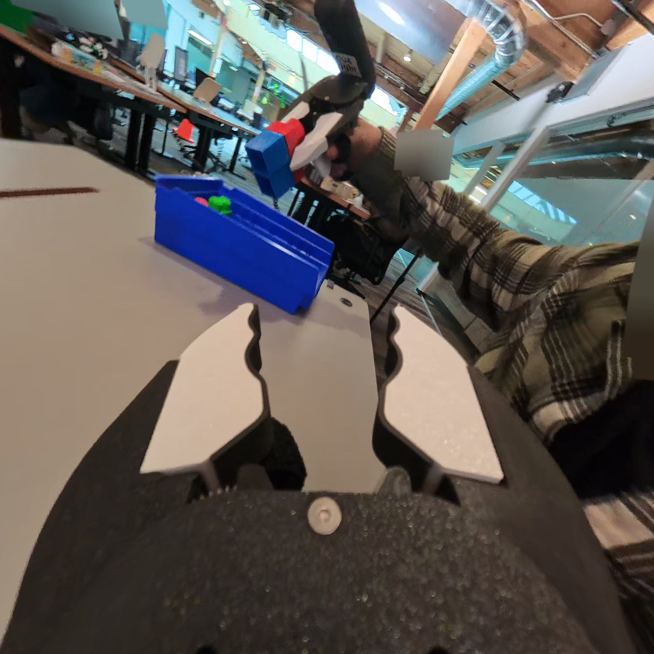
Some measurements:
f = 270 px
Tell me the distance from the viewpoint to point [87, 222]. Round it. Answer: 41 cm.
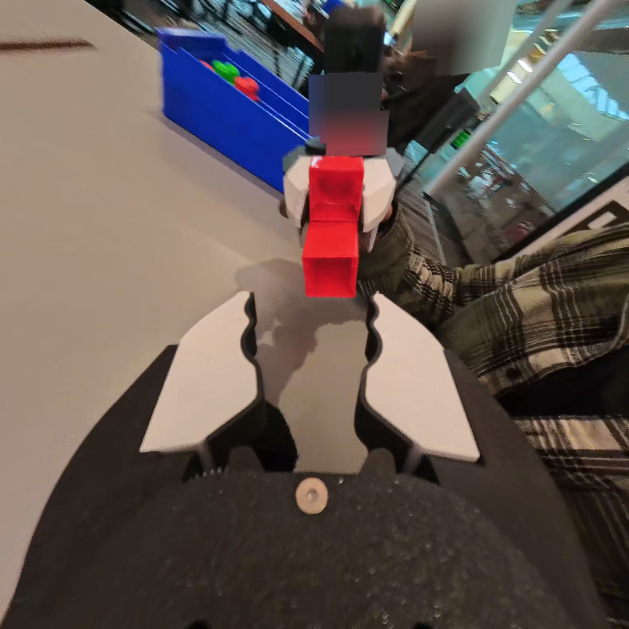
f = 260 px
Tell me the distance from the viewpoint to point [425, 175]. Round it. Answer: 443 cm.
